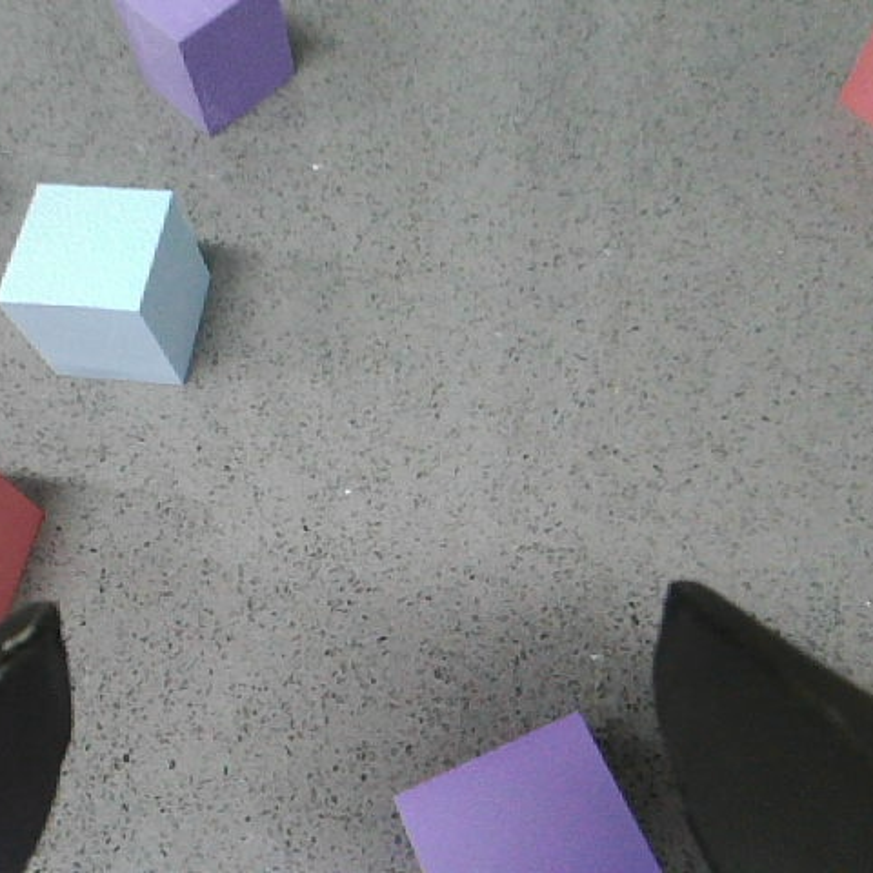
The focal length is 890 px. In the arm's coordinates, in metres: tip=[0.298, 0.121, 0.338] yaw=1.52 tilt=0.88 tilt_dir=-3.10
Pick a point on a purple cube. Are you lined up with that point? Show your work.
Purple cube: at (531, 815)
Going straight down, the gripper lands at: (451, 807)
Gap right in the picture ≈ 0.022 m
Gap up in the picture ≈ -0.003 m
Picture right, in the arm's axes = (cos(yaw), sin(yaw)) = (cos(1.52), sin(1.52)) = (0.051, 0.999)
Picture up, in the arm's axes = (-sin(yaw), cos(yaw)) = (-0.999, 0.051)
Move = gap right · picture right + gap up · picture up = 0.022 · (0.051, 0.999) + (-0.003) · (-0.999, 0.051) = (0.004, 0.022) m
Goal = tip + move = (0.298, 0.121) + (0.004, 0.022) = (0.302, 0.143) m
Length of the move = √(0.004² + 0.022²) = 0.022 m
Lined up (within 0.02 m)? 0.022 ≥ 0.02, so no
